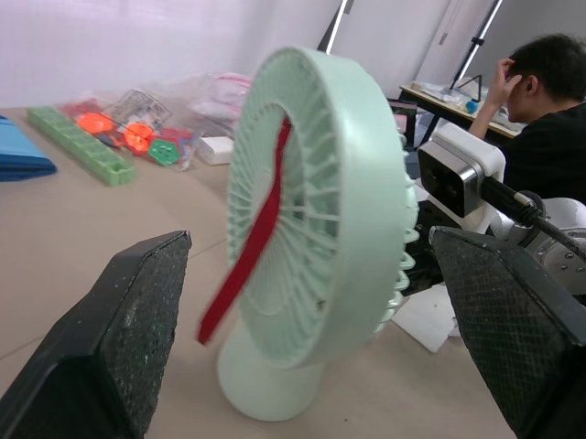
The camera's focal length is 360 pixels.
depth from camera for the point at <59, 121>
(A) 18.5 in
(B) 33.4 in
A
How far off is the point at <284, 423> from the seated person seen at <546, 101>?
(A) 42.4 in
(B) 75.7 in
A
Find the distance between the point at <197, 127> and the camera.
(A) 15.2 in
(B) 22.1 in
B
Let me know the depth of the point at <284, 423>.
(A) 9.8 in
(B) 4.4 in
A
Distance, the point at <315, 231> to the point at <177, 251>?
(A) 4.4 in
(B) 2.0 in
B
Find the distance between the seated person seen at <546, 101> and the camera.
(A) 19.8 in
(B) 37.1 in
B
